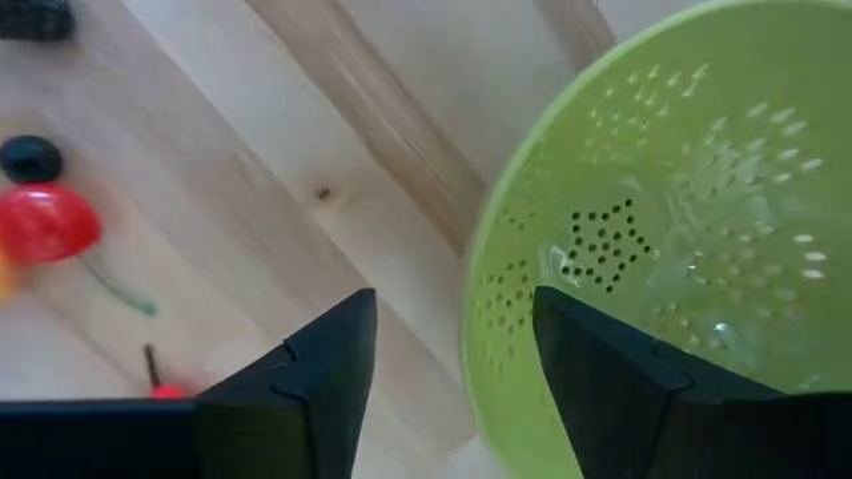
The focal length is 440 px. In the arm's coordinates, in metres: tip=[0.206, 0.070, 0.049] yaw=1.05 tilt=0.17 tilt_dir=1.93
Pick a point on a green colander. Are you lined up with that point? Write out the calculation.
Green colander: at (670, 206)
Spot straight below the gripper: (432, 252)
Offset right in the image ≈ 0.089 m
Offset up in the image ≈ 0.018 m
Image right, in the arm's axes = (cos(yaw), sin(yaw)) = (cos(1.05), sin(1.05)) = (0.498, 0.867)
Image up, in the arm's axes = (-sin(yaw), cos(yaw)) = (-0.867, 0.498)
Move = offset right × image right + offset up × image up = 0.089 × (0.498, 0.867) + 0.018 × (-0.867, 0.498) = (0.029, 0.086) m
New position = tip + move = (0.206, 0.070) + (0.029, 0.086) = (0.235, 0.156) m
Distance to move = √(0.029² + 0.086²) = 0.091 m
Lined up (within 0.02 m)? 0.091 ≥ 0.02, so no
